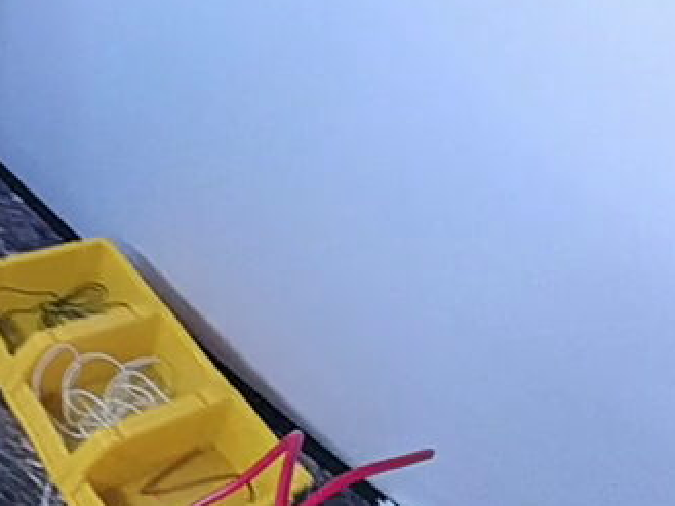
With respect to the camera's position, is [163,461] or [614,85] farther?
[163,461]

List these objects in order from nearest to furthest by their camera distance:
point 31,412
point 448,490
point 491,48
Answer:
1. point 491,48
2. point 31,412
3. point 448,490

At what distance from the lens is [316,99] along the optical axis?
1.973ft

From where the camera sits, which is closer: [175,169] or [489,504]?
[489,504]

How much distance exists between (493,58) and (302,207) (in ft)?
0.77

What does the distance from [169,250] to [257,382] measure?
17.8 centimetres

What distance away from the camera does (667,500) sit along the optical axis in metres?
0.53

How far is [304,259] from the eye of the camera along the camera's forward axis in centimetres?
67.0

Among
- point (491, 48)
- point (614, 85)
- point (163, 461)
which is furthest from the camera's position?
point (163, 461)

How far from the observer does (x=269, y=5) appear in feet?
1.95

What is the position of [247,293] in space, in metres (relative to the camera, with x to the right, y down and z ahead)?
(-0.094, 0.043, 0.731)

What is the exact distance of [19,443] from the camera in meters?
0.59

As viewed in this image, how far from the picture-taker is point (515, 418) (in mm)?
592

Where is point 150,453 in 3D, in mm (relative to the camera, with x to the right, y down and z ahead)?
(-164, 181, 596)

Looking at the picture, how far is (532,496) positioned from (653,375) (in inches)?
6.90

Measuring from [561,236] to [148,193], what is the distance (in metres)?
0.46

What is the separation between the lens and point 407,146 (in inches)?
22.32

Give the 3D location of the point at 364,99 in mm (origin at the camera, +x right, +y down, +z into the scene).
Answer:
(23, -127, 573)

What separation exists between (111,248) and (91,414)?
18.8 centimetres

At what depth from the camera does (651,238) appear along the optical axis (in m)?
0.47

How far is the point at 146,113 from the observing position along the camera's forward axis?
2.397 feet

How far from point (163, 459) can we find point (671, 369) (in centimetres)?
44.3

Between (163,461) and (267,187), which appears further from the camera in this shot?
(267,187)
